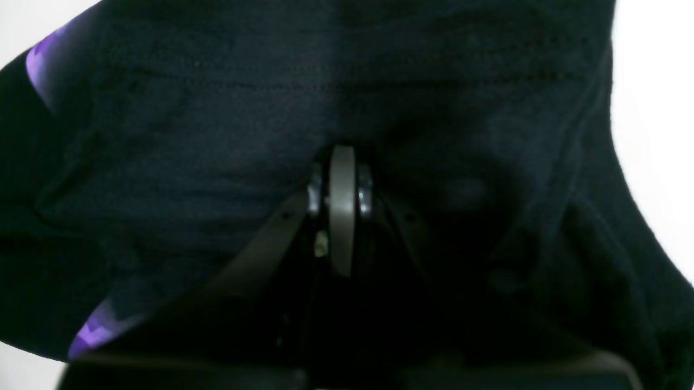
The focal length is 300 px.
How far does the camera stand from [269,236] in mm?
76

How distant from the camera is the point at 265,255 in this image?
6.9 cm

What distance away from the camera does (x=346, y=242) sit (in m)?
0.10

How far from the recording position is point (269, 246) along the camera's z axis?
0.07 metres

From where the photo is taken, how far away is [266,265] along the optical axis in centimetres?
6.6

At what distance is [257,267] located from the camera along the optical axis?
6.5cm
